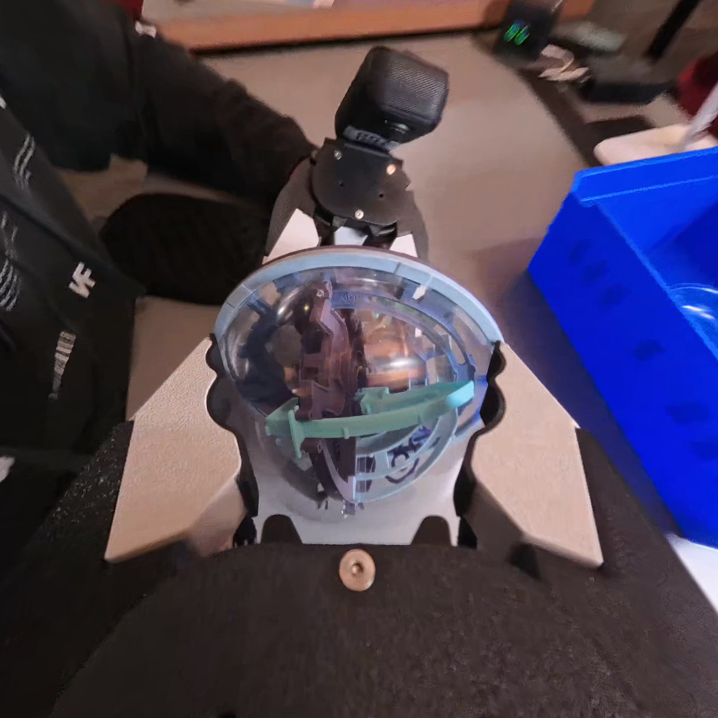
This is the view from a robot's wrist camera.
far object pixel <669, 107> vs the pale tabletop near <478, 217>: pixel <669, 107>
the black sleeve near <163, 128> distance from lens (inches): 12.5
range to the blue plastic bin near <641, 310> (inches): 8.3
distance from camera to pixel <332, 47> (inches): 19.9
pixel <696, 330> depth (inches): 7.1
pixel <616, 103> depth value (inches): 17.8
3D distance between the blue plastic bin near <641, 310> and the black sleeve near <163, 128> (inches): 18.4
Euclidean pixel <332, 47>–the pale tabletop near <478, 217> (inches): 16.9
